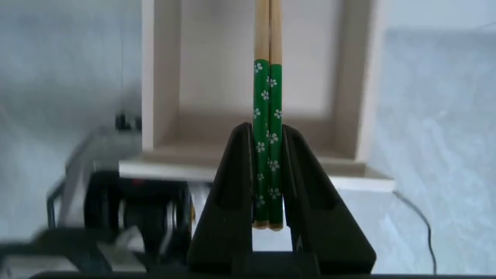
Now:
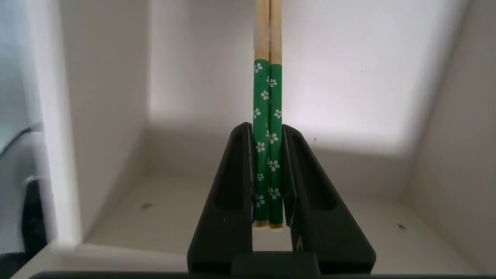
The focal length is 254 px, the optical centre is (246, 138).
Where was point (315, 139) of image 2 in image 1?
hidden
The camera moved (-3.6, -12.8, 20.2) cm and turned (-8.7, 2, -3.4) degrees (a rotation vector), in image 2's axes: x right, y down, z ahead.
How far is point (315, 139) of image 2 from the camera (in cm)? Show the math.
In image 1: hidden, so can't triangulate
Depth by eye ≈ 29.6 cm
